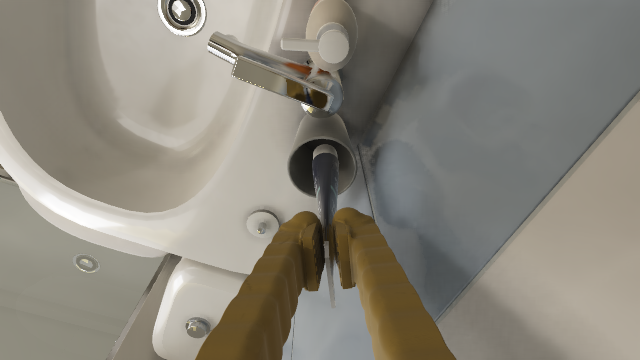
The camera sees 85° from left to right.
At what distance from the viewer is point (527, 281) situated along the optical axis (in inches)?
5.37

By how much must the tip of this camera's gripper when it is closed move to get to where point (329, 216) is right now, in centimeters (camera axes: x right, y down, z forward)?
(0.1, -1.6, 0.2)

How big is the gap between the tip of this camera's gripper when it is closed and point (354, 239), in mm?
42

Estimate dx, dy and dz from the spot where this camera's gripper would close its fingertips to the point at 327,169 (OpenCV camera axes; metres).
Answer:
(0.001, -0.049, 0.063)

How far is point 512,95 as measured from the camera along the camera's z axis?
0.610ft

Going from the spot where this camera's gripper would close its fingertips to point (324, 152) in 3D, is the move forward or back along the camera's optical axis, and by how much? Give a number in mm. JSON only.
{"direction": "forward", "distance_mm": 97}

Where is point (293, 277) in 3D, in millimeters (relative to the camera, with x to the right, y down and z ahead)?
(-13, 47, 169)

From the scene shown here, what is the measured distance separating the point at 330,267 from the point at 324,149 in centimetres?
14.7

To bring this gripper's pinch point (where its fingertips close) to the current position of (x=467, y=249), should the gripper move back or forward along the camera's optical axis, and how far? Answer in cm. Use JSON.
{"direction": "back", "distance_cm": 5.4}

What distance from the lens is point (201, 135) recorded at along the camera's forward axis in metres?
0.565

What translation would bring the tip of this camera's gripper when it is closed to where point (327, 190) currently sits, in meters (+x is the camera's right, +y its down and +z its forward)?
(0.000, -0.033, 0.030)

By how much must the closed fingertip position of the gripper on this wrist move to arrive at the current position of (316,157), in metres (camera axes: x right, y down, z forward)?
(-0.009, -0.062, 0.094)

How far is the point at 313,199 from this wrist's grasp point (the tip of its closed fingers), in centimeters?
25.2

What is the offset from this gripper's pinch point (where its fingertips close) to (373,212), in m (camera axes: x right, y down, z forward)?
(0.043, -0.011, 0.086)

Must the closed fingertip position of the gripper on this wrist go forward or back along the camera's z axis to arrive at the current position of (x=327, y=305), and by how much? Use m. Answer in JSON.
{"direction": "forward", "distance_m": 0.111}

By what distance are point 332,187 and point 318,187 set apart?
0.011m

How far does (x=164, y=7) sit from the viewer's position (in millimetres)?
480

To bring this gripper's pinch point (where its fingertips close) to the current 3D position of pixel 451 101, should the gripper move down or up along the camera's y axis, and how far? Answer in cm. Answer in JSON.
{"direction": "up", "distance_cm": 9.6}

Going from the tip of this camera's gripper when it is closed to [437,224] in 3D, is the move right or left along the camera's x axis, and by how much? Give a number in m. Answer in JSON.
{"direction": "right", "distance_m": 0.065}
